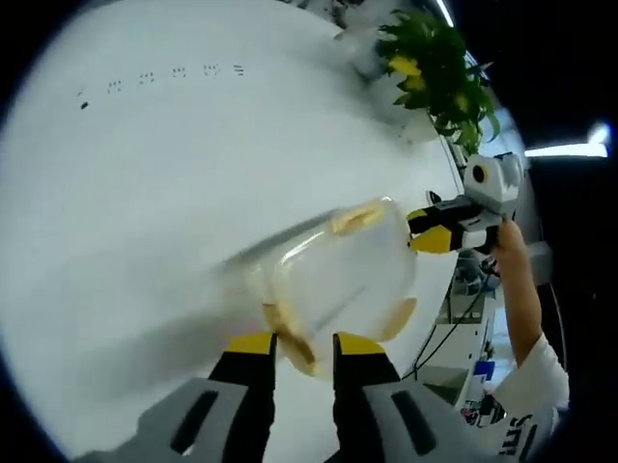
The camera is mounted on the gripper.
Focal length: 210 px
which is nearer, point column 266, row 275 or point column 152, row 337 point column 152, row 337
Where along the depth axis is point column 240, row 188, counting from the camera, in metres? about 0.186 metres
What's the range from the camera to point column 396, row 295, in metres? about 0.299 metres
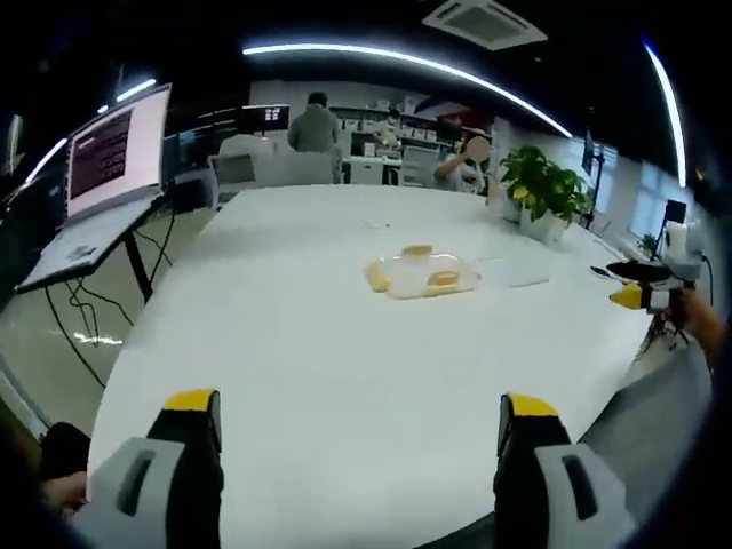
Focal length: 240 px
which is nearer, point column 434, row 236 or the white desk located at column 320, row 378 the white desk located at column 320, row 378
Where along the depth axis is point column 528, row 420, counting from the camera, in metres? about 0.069 metres
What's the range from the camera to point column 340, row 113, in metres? about 4.287 metres
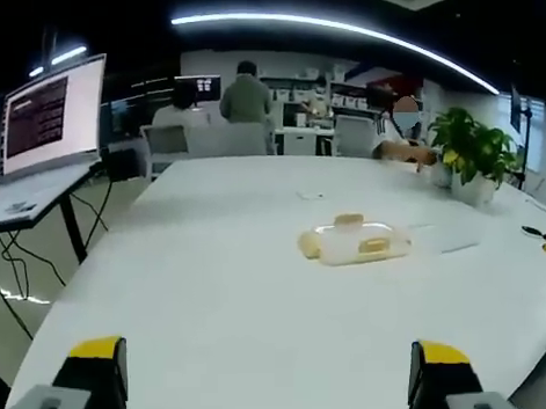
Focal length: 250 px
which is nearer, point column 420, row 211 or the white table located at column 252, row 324 the white table located at column 252, row 324
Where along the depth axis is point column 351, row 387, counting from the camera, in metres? about 0.166 metres
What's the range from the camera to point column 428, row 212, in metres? about 0.564 metres
